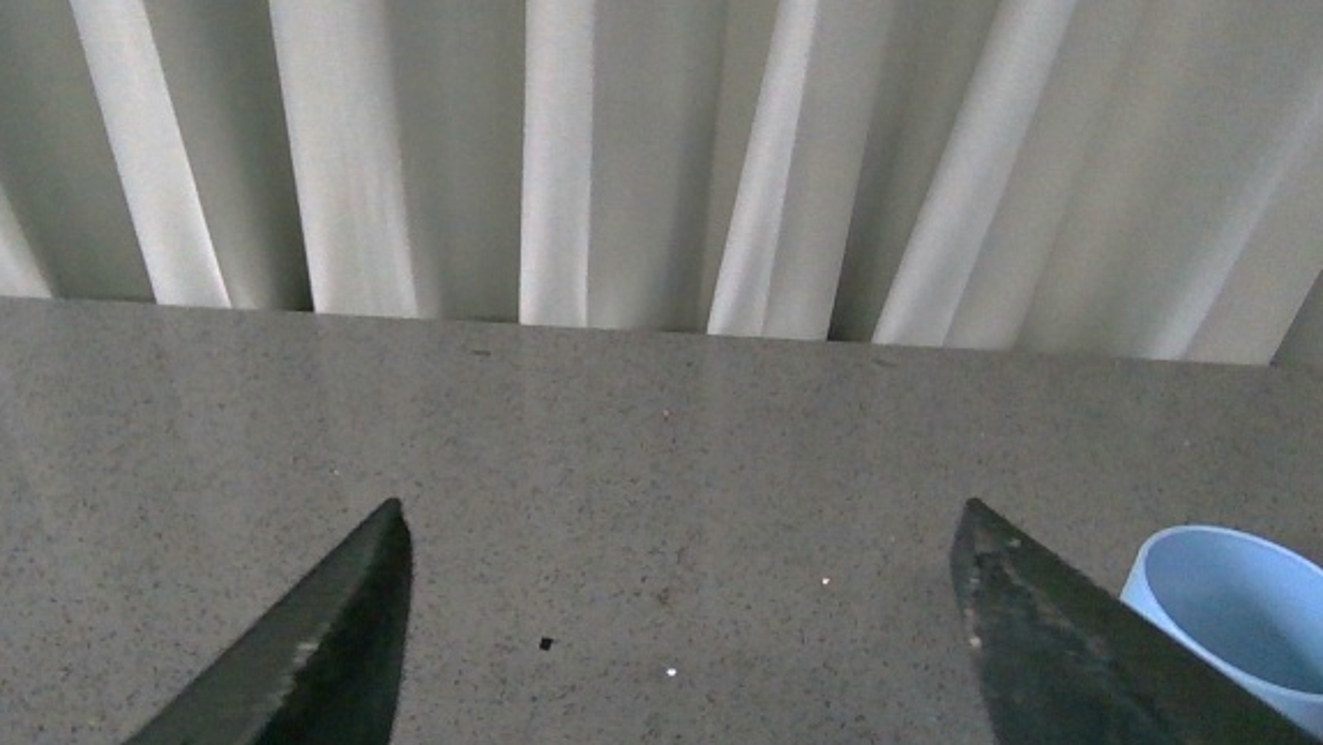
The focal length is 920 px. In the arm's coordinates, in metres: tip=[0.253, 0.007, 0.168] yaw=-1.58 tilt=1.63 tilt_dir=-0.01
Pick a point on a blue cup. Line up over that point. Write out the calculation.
Blue cup: at (1241, 612)
Where the gripper would land: below the picture
Gap right in the picture ≈ 0.254 m
Gap up in the picture ≈ 0.189 m
Picture right, in the arm's axes = (cos(yaw), sin(yaw)) = (cos(-1.58), sin(-1.58)) = (-0.009, -1.000)
Picture up, in the arm's axes = (-sin(yaw), cos(yaw)) = (1.000, -0.009)
Move = gap right × picture right + gap up × picture up = 0.254 × (-0.009, -1.000) + 0.189 × (1.000, -0.009) = (0.187, -0.256) m
Target = tip + move = (0.253, 0.007) + (0.187, -0.256) = (0.440, -0.249) m
Distance to move = √(0.187² + (-0.256)²) = 0.317 m
Lined up to begin with (within 0.02 m)? 0.317 ≥ 0.02, so no
